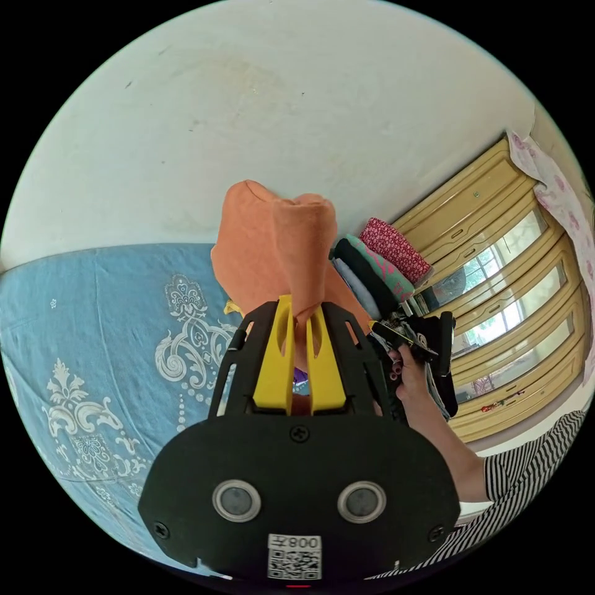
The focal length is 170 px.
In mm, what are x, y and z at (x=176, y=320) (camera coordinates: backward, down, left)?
(-505, 62, 422)

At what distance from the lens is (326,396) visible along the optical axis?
6.4 cm

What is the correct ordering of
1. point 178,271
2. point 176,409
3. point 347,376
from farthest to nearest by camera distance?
point 178,271 → point 176,409 → point 347,376

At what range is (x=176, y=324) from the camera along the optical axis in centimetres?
50.2

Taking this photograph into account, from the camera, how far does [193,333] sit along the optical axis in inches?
20.99

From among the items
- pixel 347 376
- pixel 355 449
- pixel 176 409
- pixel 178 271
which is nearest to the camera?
pixel 355 449

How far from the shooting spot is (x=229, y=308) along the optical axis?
2.137 ft

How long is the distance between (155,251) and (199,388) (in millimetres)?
539

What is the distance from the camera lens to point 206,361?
527mm

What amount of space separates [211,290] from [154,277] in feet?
0.76

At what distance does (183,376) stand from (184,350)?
86mm

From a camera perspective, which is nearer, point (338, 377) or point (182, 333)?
point (338, 377)

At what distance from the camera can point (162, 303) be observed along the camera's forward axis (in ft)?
1.60

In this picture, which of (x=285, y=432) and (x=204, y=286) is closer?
(x=285, y=432)

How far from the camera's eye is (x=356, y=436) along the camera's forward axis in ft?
0.15

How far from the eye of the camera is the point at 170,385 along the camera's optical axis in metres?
0.41

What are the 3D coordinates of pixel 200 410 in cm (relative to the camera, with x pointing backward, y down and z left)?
(-43.4, 34.3, 31.4)

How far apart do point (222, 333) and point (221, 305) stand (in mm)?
118

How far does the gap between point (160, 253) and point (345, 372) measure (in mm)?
763

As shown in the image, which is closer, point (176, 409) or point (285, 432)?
point (285, 432)

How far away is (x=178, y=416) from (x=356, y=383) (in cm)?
59.0

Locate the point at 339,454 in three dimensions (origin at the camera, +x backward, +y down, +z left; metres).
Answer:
(-0.041, 0.047, -0.012)

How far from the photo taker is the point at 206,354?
0.54 meters
